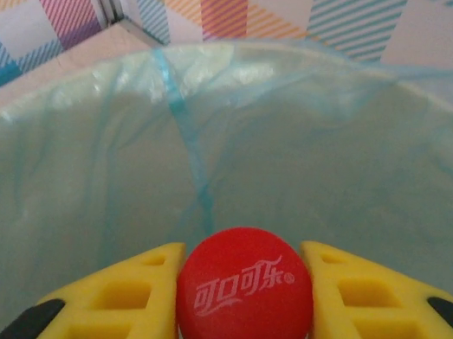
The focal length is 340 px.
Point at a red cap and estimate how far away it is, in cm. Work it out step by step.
Location: (243, 272)
Edge pixels: (177, 284), (311, 284)
Apparent span = 311 - 177 = 134 px
Real span ~ 2.8 cm
Depth = focal length * real span / apparent span = 340 * 2.8 / 134 = 7.1 cm
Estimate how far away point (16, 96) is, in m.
0.534
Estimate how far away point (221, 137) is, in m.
0.195
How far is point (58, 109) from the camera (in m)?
0.151
